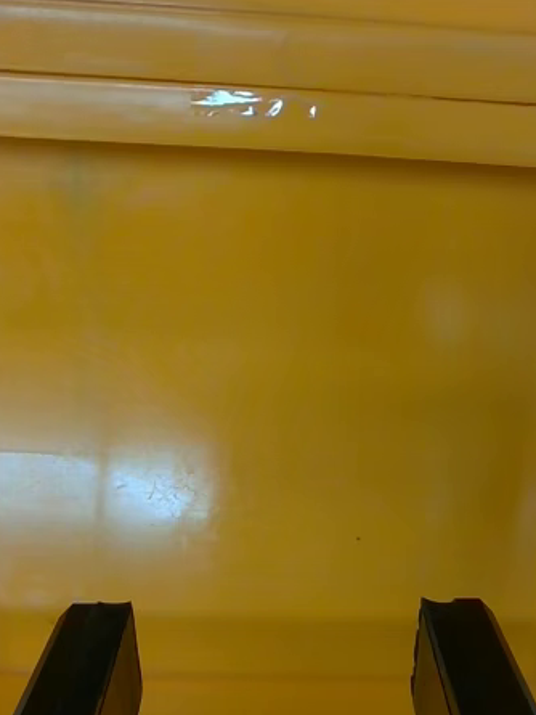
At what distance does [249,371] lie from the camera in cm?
25.4

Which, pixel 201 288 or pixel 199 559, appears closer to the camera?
pixel 201 288

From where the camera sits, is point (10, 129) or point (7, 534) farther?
point (7, 534)

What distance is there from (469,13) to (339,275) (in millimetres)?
99

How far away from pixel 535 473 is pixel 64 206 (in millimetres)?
224

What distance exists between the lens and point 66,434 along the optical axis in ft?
0.873

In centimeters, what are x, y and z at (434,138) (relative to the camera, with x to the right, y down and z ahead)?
(4.2, -5.5, 15.6)

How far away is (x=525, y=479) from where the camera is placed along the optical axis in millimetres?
278

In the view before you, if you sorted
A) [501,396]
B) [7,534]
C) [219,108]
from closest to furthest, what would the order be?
[219,108]
[501,396]
[7,534]

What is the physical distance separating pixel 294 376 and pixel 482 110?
0.131 m

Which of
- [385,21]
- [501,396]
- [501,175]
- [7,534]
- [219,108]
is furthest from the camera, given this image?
[7,534]

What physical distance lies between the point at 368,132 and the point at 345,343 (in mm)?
107

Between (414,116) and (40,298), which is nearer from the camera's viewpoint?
(414,116)

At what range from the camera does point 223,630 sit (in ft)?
1.030

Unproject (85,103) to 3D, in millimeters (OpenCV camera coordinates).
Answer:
(-44, -62, 151)

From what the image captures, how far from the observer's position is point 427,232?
0.230 metres

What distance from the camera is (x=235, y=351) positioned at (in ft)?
0.821

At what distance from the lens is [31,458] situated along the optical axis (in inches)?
10.67

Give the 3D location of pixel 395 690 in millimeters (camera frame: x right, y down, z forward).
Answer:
(65, 168, 325)

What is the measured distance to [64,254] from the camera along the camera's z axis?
0.763ft

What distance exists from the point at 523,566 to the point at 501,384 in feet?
0.327

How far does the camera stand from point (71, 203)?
0.224 m

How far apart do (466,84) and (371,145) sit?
0.089ft
